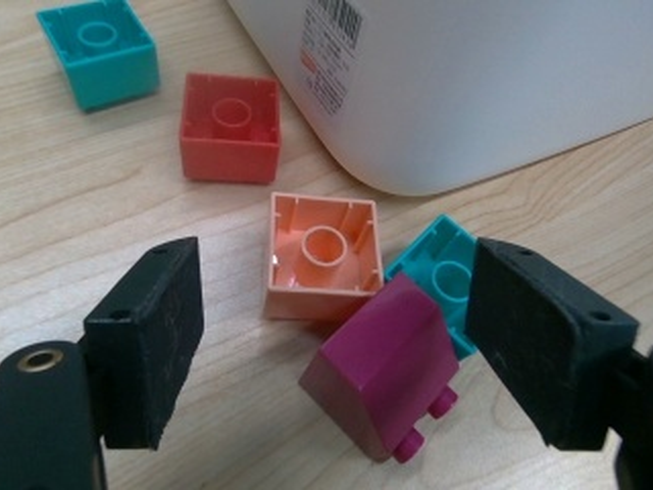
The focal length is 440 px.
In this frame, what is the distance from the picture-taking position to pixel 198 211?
149 mm

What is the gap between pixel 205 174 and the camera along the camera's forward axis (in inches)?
5.87

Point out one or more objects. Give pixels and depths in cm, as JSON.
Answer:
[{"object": "magenta sloped brick", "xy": [382, 362], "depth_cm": 10.3}, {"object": "white bin", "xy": [513, 82], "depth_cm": 11.5}, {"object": "orange brick", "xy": [323, 254], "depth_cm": 13.3}, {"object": "teal brick", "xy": [443, 280], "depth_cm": 13.6}, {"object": "red brick", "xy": [231, 127], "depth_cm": 14.2}]

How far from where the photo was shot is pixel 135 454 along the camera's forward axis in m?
0.109

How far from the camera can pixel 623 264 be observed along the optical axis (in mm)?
176

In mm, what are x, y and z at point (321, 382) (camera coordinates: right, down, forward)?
(-2, 35, 113)

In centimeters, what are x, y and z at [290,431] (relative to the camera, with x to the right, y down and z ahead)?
(-1.0, 5.1, 12.0)

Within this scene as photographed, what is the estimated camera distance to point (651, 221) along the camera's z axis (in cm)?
19.1

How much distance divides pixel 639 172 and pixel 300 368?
0.178 m

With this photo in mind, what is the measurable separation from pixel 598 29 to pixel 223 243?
11.7cm

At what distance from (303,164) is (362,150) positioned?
3.2cm

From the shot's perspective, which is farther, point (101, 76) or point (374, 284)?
point (101, 76)

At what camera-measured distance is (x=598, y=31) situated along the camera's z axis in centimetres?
11.2

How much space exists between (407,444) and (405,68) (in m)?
0.095

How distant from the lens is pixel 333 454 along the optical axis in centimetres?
12.0

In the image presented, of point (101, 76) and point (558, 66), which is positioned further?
point (101, 76)

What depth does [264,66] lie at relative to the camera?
0.191m

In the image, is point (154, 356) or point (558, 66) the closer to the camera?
point (154, 356)
